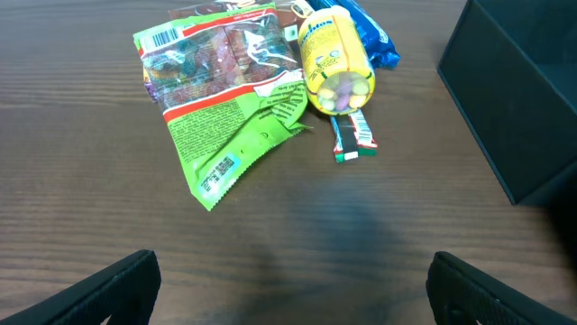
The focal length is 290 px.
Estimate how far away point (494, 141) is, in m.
0.245
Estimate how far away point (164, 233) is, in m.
0.219
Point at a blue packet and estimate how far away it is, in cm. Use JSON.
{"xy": [377, 41], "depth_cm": 30.6}
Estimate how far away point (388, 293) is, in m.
0.192
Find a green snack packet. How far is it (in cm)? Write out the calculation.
Pixel: (225, 71)
Edge pixels: (168, 123), (301, 72)
Apparent size = √((301 - 168)² + (123 - 72)²) = 142 px
Real size ≈ 12.2 cm
Depth = focal length · real size / apparent size = 290 · 12.2 / 142 = 24.9 cm
